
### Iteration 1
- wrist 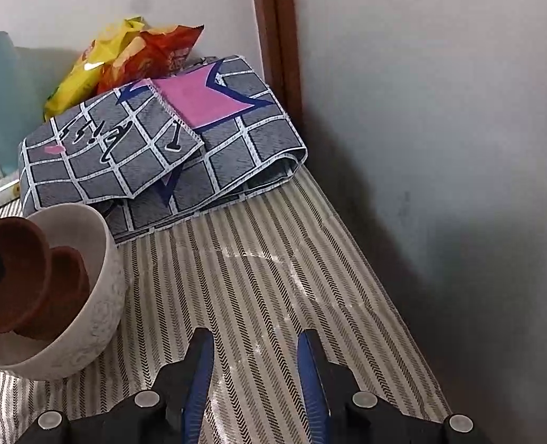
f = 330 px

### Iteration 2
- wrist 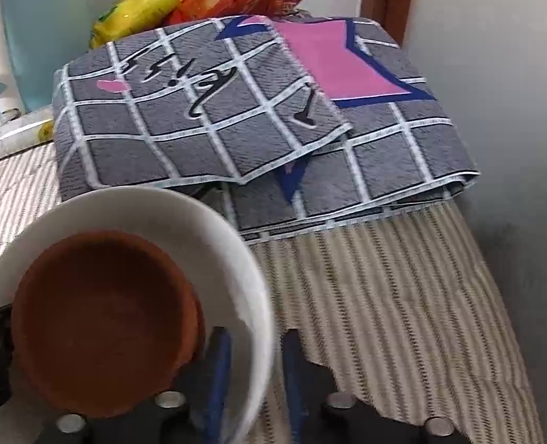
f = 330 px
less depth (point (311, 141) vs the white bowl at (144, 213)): The white bowl at (144, 213).
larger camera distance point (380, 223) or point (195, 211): Point (380, 223).
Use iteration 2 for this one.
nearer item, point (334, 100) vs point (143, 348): Point (143, 348).
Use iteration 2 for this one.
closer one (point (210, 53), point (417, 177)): Point (417, 177).
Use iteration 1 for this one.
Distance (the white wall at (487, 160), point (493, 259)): 8.4 cm.
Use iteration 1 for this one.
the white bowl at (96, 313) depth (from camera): 14.3 cm.
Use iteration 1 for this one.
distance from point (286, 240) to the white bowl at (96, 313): 13.9 cm.
